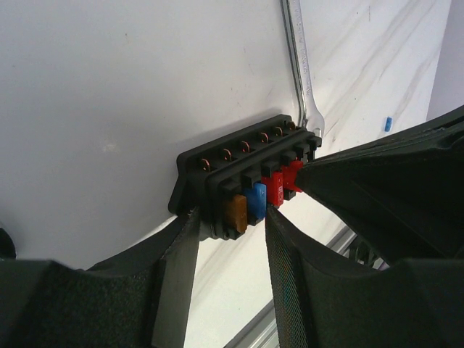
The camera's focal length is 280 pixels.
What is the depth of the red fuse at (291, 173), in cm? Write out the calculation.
Physical span ≈ 1.6 cm
Opposite edges: (290, 189), (292, 161)
Span in pixels = √((292 - 290)² + (189 - 161)²) = 28 px
Distance from the camera = focal length × physical span / span in pixels = 280 × 1.6 / 28 = 16.0 cm
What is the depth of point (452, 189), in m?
0.104
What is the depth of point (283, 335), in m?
0.102
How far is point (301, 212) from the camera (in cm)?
26.6
